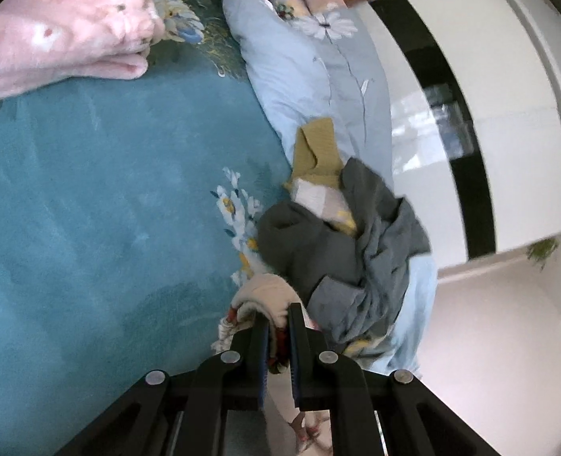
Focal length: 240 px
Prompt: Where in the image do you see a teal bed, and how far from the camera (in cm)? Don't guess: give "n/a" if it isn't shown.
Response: (85, 211), 16 cm

